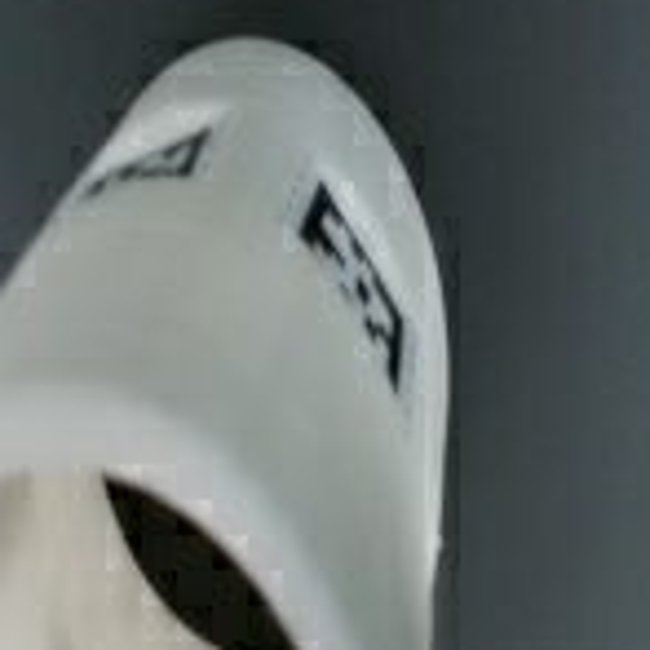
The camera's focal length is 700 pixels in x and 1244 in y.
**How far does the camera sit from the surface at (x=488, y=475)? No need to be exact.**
16 centimeters

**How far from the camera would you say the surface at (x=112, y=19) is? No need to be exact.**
16 centimeters

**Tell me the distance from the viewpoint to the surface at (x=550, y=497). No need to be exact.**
16 centimeters

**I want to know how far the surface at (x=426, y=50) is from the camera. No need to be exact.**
15 centimeters

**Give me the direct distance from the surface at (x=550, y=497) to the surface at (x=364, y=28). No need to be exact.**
8 centimeters

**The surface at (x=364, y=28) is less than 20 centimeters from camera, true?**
yes

